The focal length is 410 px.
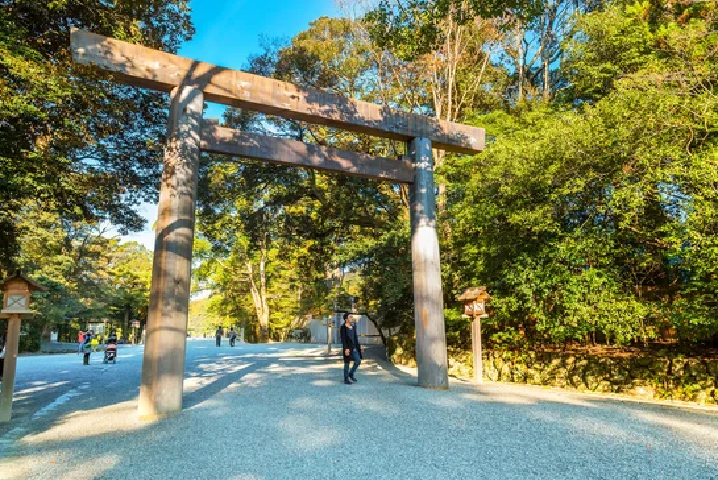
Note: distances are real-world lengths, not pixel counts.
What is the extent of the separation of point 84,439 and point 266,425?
1.67 meters

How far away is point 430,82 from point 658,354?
29.7 feet

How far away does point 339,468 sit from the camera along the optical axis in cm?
302

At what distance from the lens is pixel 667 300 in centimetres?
766

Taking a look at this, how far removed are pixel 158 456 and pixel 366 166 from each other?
4.87 metres

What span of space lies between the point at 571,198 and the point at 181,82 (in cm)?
721

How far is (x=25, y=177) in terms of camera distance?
4965 millimetres

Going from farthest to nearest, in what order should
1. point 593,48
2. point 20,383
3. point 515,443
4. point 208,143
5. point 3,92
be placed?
point 593,48 > point 20,383 > point 208,143 > point 3,92 > point 515,443

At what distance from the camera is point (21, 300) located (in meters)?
5.27

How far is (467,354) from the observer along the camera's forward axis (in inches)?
421

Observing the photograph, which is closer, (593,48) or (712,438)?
(712,438)

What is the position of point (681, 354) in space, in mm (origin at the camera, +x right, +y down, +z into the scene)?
(6249, 2200, 7807)

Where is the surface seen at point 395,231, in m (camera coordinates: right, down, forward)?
(0.96, -0.23, 10.47)

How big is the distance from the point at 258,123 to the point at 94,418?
896 centimetres

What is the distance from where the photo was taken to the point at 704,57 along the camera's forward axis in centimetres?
733

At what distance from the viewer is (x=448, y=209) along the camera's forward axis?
1050 centimetres

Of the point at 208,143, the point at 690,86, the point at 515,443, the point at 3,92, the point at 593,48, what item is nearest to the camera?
the point at 515,443

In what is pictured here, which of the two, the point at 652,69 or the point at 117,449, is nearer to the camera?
the point at 117,449

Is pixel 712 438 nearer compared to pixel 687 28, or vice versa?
pixel 712 438

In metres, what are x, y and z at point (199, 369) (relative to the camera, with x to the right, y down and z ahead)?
(-3.52, 2.86, 9.13)

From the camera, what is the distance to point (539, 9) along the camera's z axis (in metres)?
5.67

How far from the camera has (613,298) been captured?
7.60 m

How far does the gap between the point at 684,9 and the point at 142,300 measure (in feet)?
108
